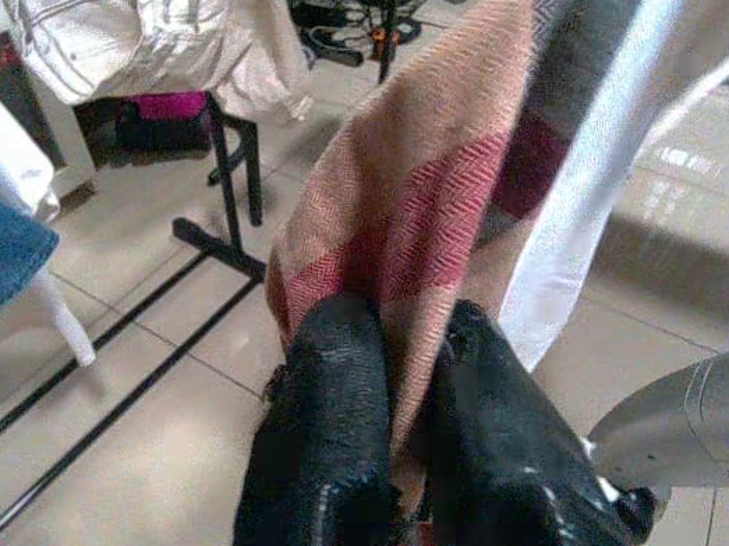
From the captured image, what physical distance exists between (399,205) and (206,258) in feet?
3.843

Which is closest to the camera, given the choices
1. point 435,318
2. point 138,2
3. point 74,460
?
point 435,318

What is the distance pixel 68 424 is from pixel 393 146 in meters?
1.017

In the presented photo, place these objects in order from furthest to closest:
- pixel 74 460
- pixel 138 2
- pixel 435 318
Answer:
pixel 74 460 → pixel 138 2 → pixel 435 318

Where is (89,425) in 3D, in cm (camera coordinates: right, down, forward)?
(-46.0, 25.7, 92.0)

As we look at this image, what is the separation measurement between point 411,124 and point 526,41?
0.055 feet

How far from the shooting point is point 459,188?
0.227ft

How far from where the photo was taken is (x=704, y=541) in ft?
2.907

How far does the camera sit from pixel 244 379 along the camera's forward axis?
991 mm

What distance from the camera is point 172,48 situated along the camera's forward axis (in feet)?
2.312

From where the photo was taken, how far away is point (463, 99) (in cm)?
6.8

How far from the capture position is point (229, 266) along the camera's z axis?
1.178 m

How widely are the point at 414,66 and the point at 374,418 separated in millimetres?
44

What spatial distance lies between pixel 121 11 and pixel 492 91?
0.794m

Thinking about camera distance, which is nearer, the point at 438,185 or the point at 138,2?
the point at 438,185

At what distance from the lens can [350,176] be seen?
0.285 feet

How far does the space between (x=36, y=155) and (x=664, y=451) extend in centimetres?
60.3

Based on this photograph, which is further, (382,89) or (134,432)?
(134,432)

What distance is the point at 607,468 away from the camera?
0.485 metres

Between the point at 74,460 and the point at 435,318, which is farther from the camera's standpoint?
the point at 74,460

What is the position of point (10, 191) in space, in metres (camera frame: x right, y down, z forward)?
(-0.334, -0.077, 0.517)

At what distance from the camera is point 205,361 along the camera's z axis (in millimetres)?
1012

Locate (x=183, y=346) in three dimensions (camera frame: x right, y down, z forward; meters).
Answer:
(-0.337, 0.137, 1.032)
